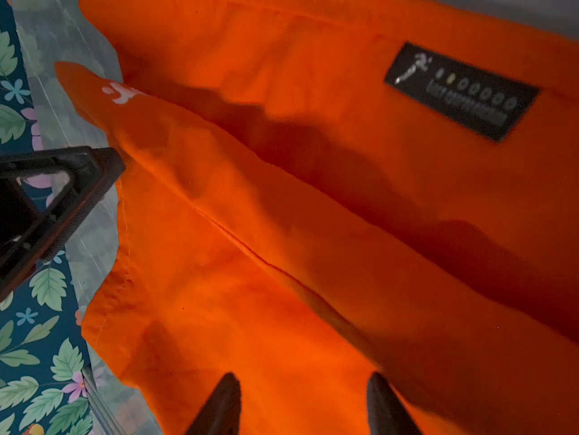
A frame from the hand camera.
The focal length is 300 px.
offset to the orange shorts @ 505,269, gripper frame	Right: 0.060 m / up: 0.036 m / forward: 0.008 m.
